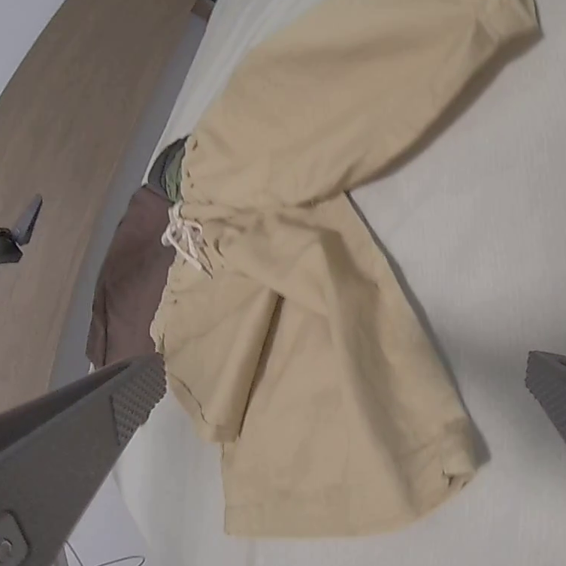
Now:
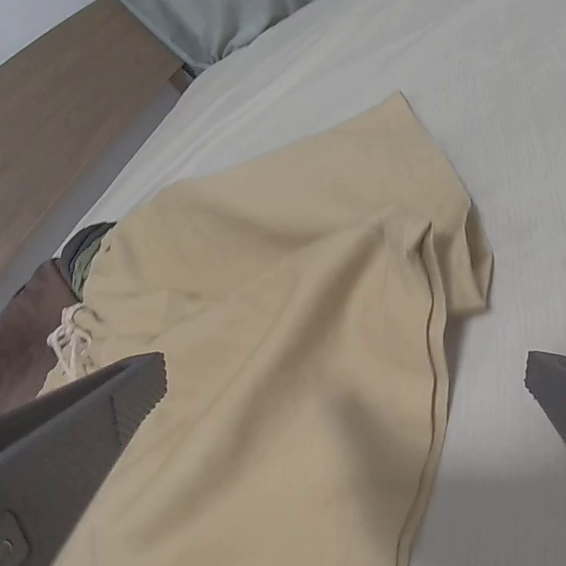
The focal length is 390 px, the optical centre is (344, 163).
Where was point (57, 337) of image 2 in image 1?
[170, 233]
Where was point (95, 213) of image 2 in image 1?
[168, 134]
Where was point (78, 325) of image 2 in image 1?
[186, 218]
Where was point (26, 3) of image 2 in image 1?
out of view
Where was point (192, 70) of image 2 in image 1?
out of view
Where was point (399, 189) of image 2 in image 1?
out of view
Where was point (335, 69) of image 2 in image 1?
out of view
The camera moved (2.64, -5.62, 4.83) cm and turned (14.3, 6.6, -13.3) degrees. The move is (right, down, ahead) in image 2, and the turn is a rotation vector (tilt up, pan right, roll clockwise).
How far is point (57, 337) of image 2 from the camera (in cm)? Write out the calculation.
In image 1: (170, 233)
Lens distortion: too large to triangulate
Estimated depth ≈ 34.1 cm
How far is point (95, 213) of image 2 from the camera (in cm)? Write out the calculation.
In image 1: (168, 134)
Lens distortion: too large to triangulate
Estimated depth ≈ 81.1 cm
